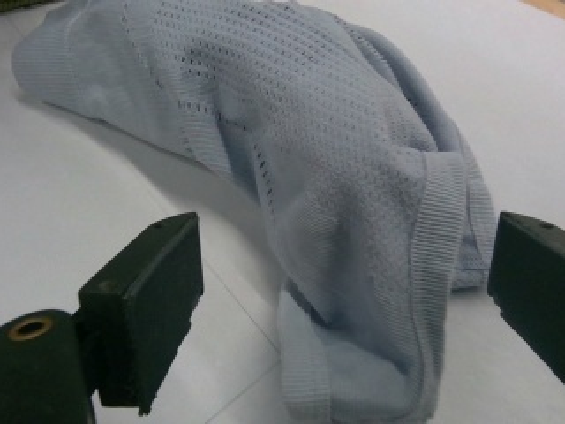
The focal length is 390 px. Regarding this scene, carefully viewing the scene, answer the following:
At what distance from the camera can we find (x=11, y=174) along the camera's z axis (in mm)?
214

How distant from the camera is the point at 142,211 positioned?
199 mm

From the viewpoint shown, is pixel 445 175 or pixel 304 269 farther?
pixel 304 269

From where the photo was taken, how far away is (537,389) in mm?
145

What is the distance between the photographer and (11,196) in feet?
0.668

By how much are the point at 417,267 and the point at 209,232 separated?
10.9 cm

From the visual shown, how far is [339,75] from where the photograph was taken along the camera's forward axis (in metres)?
0.135

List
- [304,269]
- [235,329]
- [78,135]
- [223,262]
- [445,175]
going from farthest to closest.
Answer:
[78,135] > [223,262] > [235,329] > [304,269] > [445,175]

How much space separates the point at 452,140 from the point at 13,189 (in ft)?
0.721

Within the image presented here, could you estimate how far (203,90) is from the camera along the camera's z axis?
6.58 inches

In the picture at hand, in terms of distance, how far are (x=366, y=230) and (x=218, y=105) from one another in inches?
3.62

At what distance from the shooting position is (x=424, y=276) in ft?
0.373

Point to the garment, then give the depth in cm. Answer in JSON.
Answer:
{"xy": [316, 113], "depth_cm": 13.0}

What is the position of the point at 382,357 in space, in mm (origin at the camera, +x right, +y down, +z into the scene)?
(33, 47, 123)

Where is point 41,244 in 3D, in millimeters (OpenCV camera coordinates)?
(-112, 15, 186)

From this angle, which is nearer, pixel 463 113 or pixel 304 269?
pixel 304 269

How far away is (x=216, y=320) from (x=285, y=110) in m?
0.091

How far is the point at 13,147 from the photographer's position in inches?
8.87
